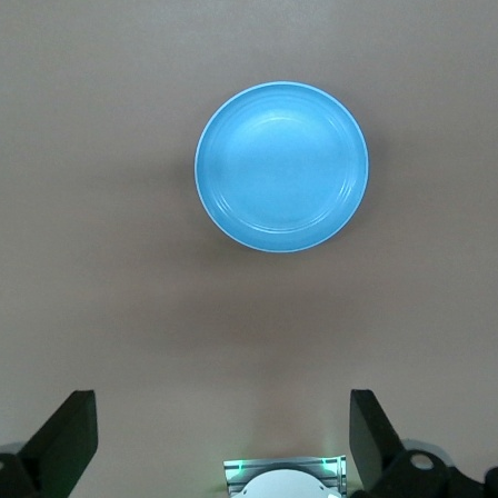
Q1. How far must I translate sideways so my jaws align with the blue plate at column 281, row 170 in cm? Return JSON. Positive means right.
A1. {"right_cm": 4.5}

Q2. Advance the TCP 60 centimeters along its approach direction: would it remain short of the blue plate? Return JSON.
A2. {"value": false}

